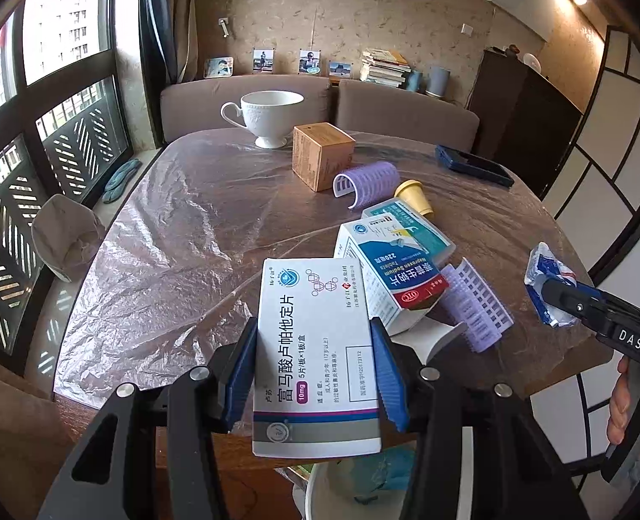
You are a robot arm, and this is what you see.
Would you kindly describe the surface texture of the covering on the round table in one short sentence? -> It looks shiny, wrinkled and plastic-like.
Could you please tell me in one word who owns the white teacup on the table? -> Unknown
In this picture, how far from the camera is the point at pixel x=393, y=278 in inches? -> 6.0 in
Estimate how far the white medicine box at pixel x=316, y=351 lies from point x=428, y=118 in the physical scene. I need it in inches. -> 63.6 in
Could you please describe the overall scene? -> A black gripper is positioned around a white medicine box with Chinese writing, in front of a round table with a shiny, wrinkled covering. On the table are a white cup, a wooden block, purple plastic pieces, more boxes and a dark device. Behind it are a cushioned seat with books and cards along the top, and there are large windows on the left.
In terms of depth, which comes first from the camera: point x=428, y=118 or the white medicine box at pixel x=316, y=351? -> the white medicine box at pixel x=316, y=351
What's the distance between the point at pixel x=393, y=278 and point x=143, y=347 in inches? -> 7.0 in
